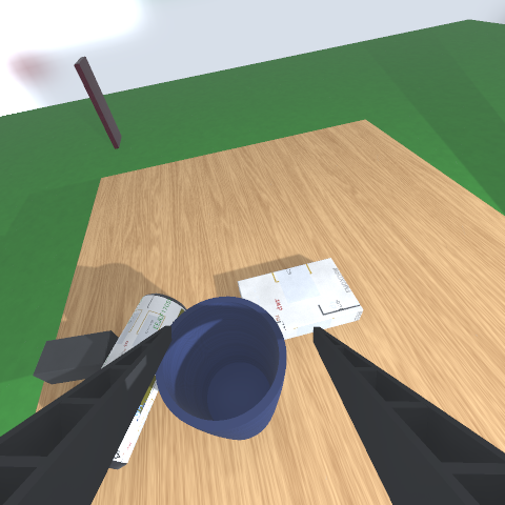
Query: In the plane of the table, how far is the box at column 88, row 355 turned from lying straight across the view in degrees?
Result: 8
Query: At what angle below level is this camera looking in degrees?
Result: 48
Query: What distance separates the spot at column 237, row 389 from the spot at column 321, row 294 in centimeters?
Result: 12.3
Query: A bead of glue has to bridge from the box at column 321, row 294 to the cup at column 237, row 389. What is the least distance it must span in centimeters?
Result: 1.1
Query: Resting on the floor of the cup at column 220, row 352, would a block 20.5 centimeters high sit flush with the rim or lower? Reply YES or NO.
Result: NO.
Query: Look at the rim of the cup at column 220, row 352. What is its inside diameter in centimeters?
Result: 7.3
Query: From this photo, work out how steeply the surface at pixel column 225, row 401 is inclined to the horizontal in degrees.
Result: 0
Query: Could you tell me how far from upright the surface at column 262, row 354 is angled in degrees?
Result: 5
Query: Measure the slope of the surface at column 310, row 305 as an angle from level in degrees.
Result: 0
